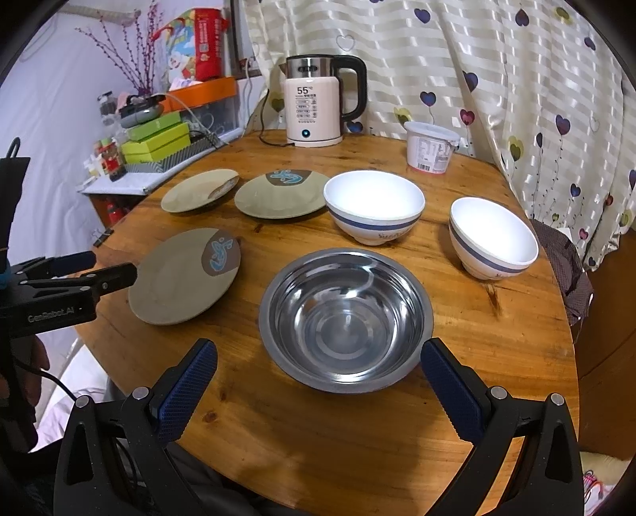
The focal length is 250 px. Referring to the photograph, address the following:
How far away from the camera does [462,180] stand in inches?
16.57

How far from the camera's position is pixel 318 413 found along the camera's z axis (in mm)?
158

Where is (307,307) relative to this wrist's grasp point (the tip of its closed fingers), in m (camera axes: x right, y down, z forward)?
(-0.010, -0.003, 0.082)

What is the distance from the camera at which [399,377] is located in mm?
137

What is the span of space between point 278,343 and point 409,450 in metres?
0.126

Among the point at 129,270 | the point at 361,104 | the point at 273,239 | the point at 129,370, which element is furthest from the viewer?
the point at 361,104

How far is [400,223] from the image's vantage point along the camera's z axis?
8.68 inches

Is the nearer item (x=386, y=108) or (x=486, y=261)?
(x=486, y=261)

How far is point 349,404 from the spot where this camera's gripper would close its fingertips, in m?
0.076

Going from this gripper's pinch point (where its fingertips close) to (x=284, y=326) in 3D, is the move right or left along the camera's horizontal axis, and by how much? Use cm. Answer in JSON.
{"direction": "left", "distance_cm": 2.7}

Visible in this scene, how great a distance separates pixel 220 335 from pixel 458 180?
1.638ft

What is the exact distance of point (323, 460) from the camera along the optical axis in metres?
0.132

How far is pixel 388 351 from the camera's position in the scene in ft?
0.613

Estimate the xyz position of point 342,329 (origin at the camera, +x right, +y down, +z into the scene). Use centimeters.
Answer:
(2.2, 5.2, 20.6)

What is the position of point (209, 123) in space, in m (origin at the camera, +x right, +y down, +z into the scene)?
(-0.373, -0.505, 0.672)

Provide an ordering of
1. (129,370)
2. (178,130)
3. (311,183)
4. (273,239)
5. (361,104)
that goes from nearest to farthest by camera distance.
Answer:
(129,370)
(273,239)
(311,183)
(361,104)
(178,130)

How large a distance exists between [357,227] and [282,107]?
71.7 centimetres

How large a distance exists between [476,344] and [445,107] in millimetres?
663

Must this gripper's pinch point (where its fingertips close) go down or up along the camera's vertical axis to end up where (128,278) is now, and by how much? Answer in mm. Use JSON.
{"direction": "up", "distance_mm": 30}

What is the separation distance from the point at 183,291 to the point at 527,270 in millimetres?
434

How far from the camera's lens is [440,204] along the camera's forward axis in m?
0.349

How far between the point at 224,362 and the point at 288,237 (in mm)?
170

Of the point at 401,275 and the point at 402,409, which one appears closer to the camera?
the point at 402,409

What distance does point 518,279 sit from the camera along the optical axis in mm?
232

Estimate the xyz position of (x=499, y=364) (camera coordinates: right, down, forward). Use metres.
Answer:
(0.167, 0.087, 0.167)

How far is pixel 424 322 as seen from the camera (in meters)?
0.164

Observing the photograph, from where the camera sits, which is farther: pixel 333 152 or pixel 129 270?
pixel 333 152
